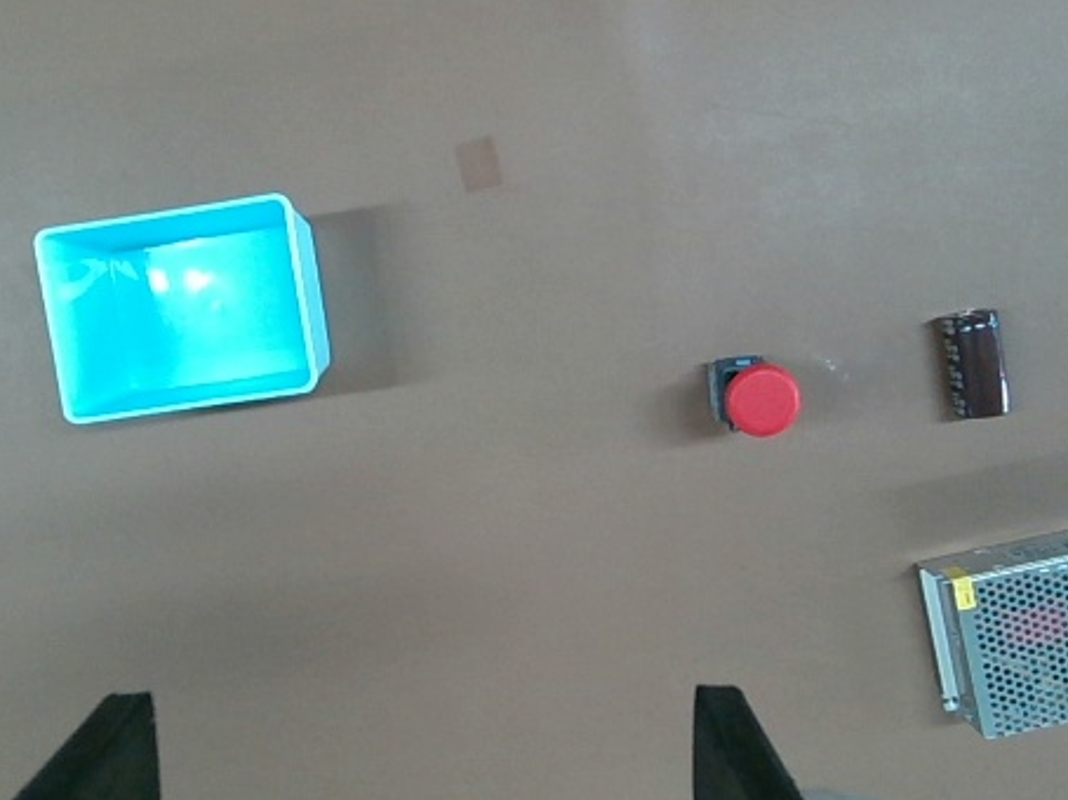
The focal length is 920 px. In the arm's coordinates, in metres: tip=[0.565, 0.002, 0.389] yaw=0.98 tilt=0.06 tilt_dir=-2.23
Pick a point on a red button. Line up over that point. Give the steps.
Red button: pixel (765, 391)
Where the gripper would land: (508, 411)
Error right in the picture ≈ 0.138 m
Error up in the picture ≈ 0.019 m
Picture right, in the arm's axes = (cos(yaw), sin(yaw)) = (cos(0.98), sin(0.98)) = (0.557, 0.830)
Picture up, in the arm's axes = (-sin(yaw), cos(yaw)) = (-0.830, 0.557)
Move = error right · picture right + error up · picture up = 0.138 · (0.557, 0.830) + 0.019 · (-0.830, 0.557) = (0.061, 0.125) m
New position = tip + move = (0.565, 0.002) + (0.061, 0.125) = (0.626, 0.127) m
Length of the move = √(0.061² + 0.125²) = 0.139 m
Lined up already (within 0.02 m)? 0.139 ≥ 0.02, so no
